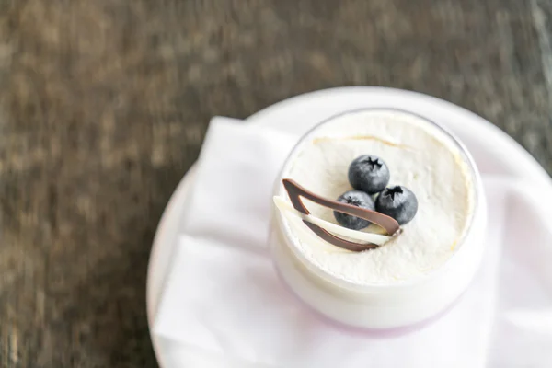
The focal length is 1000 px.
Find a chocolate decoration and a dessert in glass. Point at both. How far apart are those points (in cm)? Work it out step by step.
Chocolate decoration: at (340, 208), depth: about 34.8 cm
Dessert in glass: at (379, 219), depth: about 34.9 cm
Difference across the image: about 1.4 cm
Depth difference = 34.9 - 34.8 = 0.1 cm
Distance = sqrt(difference across the image^2 + depth difference^2) = sqrt(1.4^2 + 0.1^2) = 1.4 cm
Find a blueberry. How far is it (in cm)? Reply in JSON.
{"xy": [355, 201], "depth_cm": 35.8}
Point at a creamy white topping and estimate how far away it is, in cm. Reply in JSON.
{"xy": [408, 169], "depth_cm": 37.6}
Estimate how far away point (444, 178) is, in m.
0.373
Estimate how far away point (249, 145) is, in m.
0.419
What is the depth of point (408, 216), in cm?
35.7
